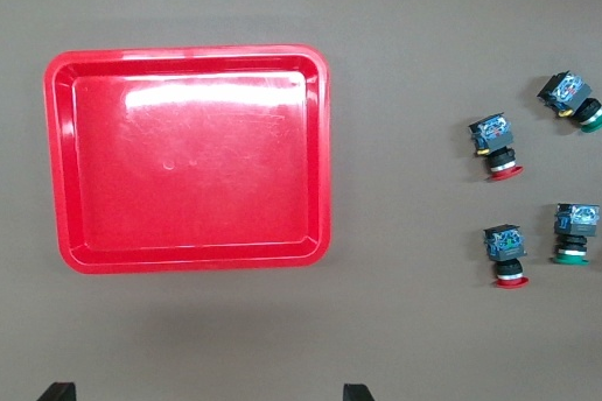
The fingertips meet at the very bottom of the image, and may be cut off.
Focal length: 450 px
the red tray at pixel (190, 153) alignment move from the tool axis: Left: 50 mm; up: 113 mm.
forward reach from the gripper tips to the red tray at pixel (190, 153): 407 mm.
